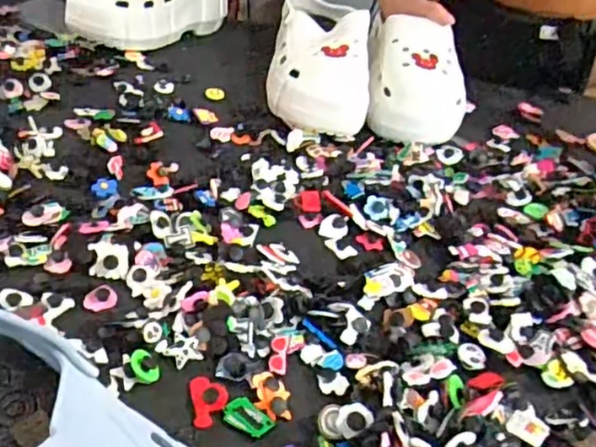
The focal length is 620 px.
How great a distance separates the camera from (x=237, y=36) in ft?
2.97

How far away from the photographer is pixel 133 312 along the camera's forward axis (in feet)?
1.50

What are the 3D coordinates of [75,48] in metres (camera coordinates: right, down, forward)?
(-0.287, -0.226, 0.777)

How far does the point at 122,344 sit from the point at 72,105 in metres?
0.34

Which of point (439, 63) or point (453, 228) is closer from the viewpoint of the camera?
point (453, 228)

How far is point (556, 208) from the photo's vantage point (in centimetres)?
66.9

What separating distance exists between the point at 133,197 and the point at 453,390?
0.31 meters

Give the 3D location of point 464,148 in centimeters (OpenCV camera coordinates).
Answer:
(19.0, -8.6, 74.5)

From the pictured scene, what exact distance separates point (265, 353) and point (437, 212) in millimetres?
248

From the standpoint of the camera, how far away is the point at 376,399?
41.7 centimetres

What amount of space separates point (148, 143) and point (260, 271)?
0.736 feet

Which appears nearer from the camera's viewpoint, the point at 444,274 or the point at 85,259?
the point at 85,259

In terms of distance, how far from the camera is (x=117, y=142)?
0.63m

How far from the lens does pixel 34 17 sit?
0.87 metres

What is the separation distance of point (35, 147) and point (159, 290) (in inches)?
9.04

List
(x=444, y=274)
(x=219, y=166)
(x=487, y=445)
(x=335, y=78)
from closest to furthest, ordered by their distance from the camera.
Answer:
(x=487, y=445)
(x=444, y=274)
(x=219, y=166)
(x=335, y=78)

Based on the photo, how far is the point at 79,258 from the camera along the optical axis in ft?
1.59

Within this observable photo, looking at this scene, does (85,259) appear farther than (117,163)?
No

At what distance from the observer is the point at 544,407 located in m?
0.47

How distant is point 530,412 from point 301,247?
0.727 ft

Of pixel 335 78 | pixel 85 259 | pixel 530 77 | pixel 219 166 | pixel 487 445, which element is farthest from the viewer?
pixel 530 77

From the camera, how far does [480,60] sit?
2.925 feet

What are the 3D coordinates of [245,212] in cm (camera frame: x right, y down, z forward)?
(-4.9, -1.0, 57.7)
